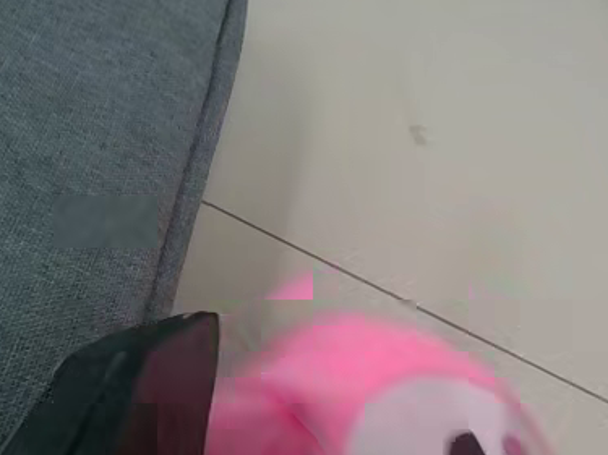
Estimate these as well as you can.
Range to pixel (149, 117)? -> 154 millimetres
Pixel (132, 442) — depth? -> 66 millimetres
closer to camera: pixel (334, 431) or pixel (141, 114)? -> pixel (334, 431)
